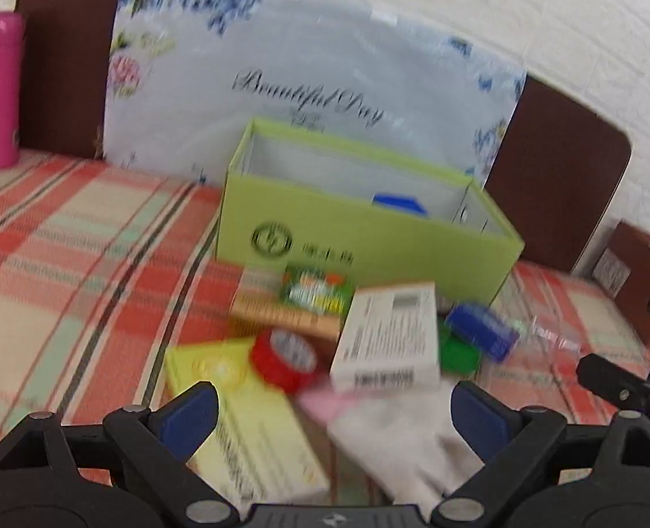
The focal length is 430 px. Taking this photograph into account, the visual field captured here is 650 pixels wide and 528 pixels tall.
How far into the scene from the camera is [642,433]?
0.237ft

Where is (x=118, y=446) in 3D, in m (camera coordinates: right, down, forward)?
(-0.044, 0.038, 0.077)

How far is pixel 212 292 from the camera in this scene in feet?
1.126

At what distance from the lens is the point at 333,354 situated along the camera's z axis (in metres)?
0.303

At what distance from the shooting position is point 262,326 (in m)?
0.297

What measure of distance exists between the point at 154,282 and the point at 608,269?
62.7 centimetres

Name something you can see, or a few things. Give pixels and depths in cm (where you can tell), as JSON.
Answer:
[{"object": "lime green open box", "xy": [363, 232], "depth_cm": 36.3}, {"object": "floral bag", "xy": [305, 82], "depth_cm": 44.9}, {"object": "white carton", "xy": [389, 345], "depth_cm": 26.8}, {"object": "blue box", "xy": [398, 203]}]

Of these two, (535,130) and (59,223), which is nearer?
(59,223)

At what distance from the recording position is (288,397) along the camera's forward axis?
0.906 ft

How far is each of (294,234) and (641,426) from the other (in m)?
0.313

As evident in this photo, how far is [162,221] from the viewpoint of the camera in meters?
0.404

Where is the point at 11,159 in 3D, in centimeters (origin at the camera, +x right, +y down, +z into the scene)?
(-39.2, -13.5, 42.2)

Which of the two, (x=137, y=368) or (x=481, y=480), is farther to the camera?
(x=137, y=368)

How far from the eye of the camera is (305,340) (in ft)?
0.987

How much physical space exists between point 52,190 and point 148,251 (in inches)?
6.42

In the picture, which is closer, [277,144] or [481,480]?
[481,480]

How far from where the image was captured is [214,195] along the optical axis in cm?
47.9

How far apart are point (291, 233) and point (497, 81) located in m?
0.313
